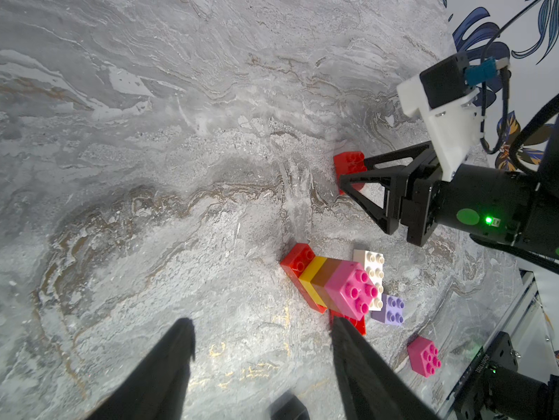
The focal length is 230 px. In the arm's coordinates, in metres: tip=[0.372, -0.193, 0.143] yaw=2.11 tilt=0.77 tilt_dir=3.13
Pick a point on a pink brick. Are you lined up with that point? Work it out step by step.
Pink brick: at (423, 352)
Spot straight below the gripper: (197, 283)
Offset right in the image ≈ 0.299 m
Offset up in the image ≈ -0.103 m
Image right, in the arm's axes = (cos(yaw), sin(yaw)) = (cos(2.11), sin(2.11)) = (-0.513, 0.858)
Image up, in the arm's axes = (-sin(yaw), cos(yaw)) = (-0.858, -0.513)
Move = offset right × image right + offset up × image up = 0.299 × (-0.513, 0.858) + (-0.103) × (-0.858, -0.513) = (-0.065, 0.309) m
New position = tip + move = (0.372, -0.193) + (-0.065, 0.309) = (0.307, 0.116) m
Length of the move = √((-0.065)² + 0.309²) = 0.316 m
Lined up (within 0.02 m)? 0.316 ≥ 0.02, so no
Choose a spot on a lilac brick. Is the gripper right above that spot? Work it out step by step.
Lilac brick: at (389, 315)
Spot straight below the gripper: (197, 283)
Offset right in the image ≈ 0.228 m
Offset up in the image ≈ -0.050 m
Image right, in the arm's axes = (cos(yaw), sin(yaw)) = (cos(2.11), sin(2.11)) = (-0.513, 0.858)
Image up, in the arm's axes = (-sin(yaw), cos(yaw)) = (-0.858, -0.513)
Move = offset right × image right + offset up × image up = 0.228 × (-0.513, 0.858) + (-0.050) × (-0.858, -0.513) = (-0.074, 0.221) m
New position = tip + move = (0.372, -0.193) + (-0.074, 0.221) = (0.298, 0.028) m
Length of the move = √((-0.074)² + 0.221²) = 0.233 m
Lined up (within 0.02 m)? 0.233 ≥ 0.02, so no
